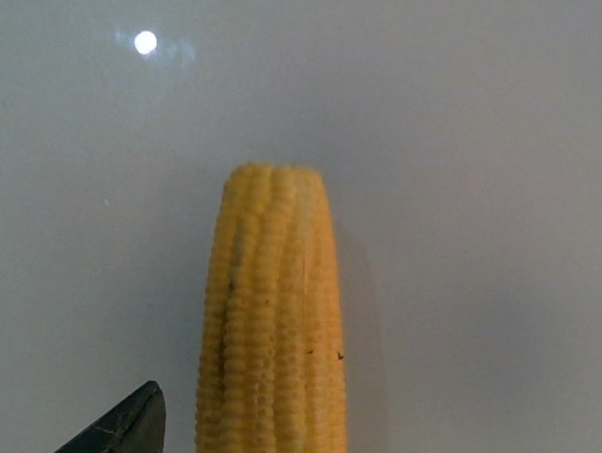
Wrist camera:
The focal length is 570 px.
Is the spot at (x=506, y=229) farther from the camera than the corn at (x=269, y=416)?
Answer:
Yes
